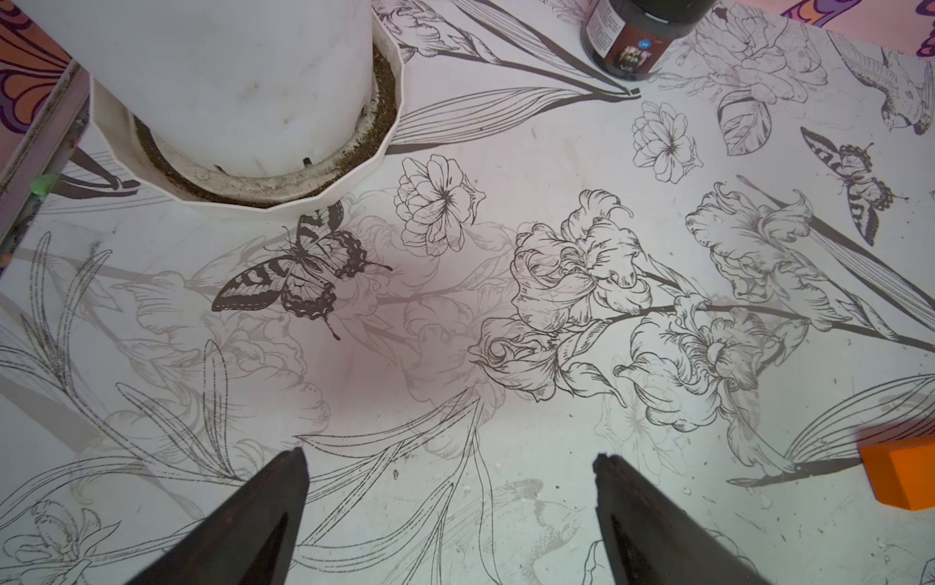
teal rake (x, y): not in frame
pixel of the white pot: (242, 86)
